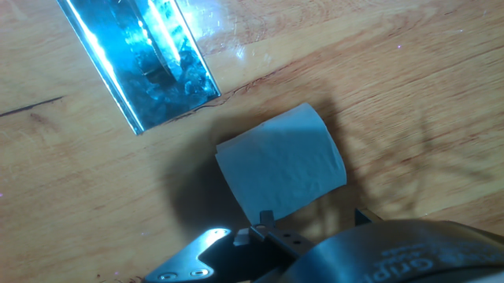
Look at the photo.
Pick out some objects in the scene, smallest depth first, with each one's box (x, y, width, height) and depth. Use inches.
white paper piece: [216, 103, 130, 121]; 13.2 in
shiny metal box: [58, 0, 162, 134]; 14.7 in

